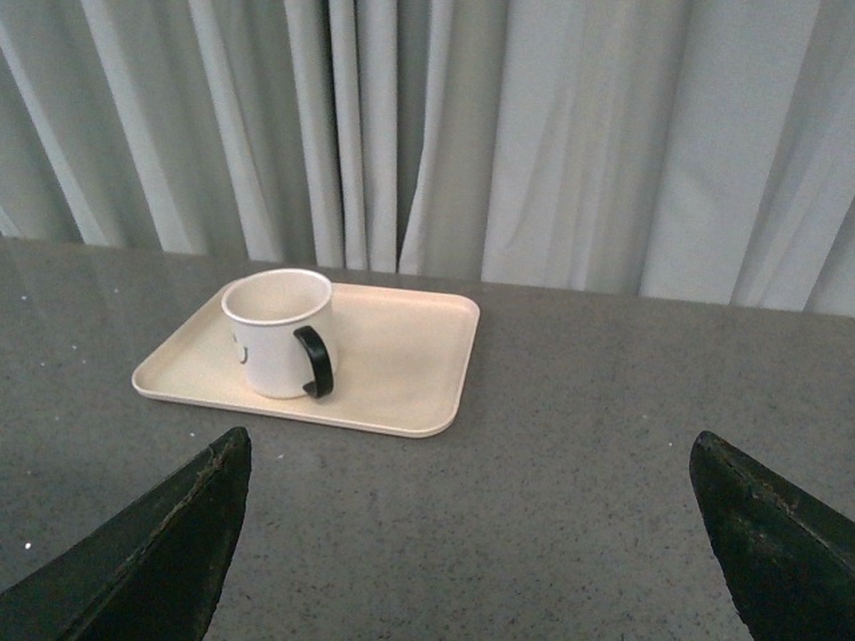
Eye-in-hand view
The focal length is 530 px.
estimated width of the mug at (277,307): 3.3in
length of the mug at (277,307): 4.7in
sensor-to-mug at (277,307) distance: 19.8in
